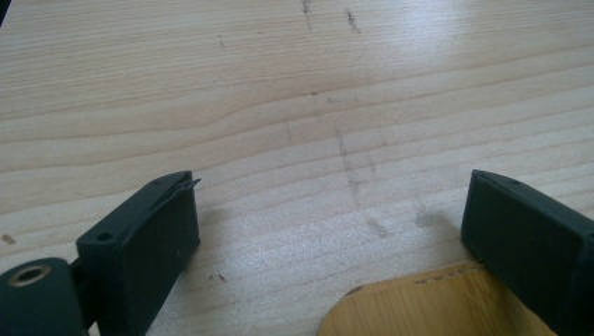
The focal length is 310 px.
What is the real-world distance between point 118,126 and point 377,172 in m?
0.10

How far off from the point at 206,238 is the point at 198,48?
3.55 inches

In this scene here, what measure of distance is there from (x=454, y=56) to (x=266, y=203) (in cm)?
10.8

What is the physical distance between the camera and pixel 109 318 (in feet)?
0.19

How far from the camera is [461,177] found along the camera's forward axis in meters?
0.11

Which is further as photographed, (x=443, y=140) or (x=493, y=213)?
(x=443, y=140)

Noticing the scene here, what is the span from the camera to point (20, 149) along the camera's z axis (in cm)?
11.6

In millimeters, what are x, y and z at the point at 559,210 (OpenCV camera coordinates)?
(54, 9, 63)

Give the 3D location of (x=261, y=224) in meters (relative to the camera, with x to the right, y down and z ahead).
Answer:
(-0.012, 0.019, 0.102)

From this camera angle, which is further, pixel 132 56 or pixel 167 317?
pixel 132 56

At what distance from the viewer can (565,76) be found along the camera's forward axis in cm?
13.1

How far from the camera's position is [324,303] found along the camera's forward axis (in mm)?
90

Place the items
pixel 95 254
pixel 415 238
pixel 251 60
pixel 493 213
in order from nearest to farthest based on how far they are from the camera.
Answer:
pixel 95 254 < pixel 493 213 < pixel 415 238 < pixel 251 60

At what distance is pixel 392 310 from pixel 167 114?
10.7cm

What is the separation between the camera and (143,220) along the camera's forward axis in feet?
0.21

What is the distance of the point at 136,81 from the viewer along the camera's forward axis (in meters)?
0.13

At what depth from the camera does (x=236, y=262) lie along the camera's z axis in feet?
0.32
